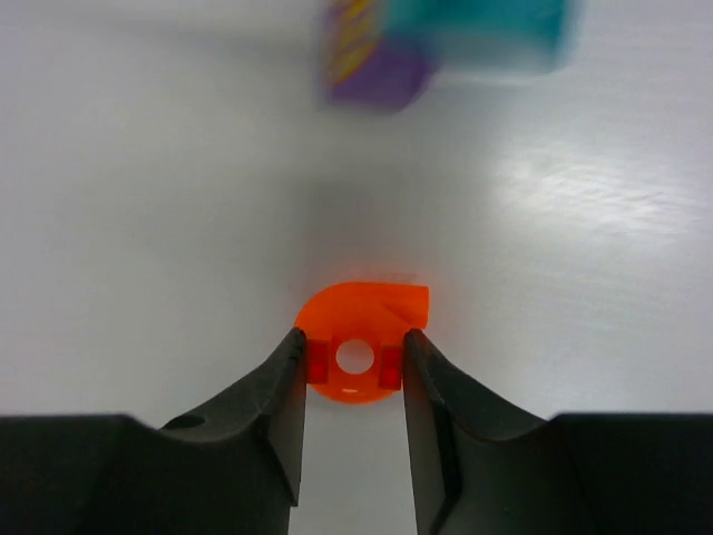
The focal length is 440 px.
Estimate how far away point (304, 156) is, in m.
0.159
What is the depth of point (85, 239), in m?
0.186
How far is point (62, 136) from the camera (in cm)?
17.4
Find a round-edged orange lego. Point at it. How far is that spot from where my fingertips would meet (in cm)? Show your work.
Where the fingertips would meet: pixel (356, 339), depth ≈ 14.9 cm
Round-edged orange lego: pixel (361, 302), depth ≈ 14.7 cm
Forward = object depth - fingertip depth = 14.7 - 14.9 = -0.2 cm
Right of the fingertips ≈ 0.2 cm
Down from the fingertips ≈ -1.3 cm
Straight-line distance = sqrt(forward^2 + right^2 + down^2) = sqrt((-0.2)^2 + 0.2^2 + (-1.3)^2) = 1.3 cm
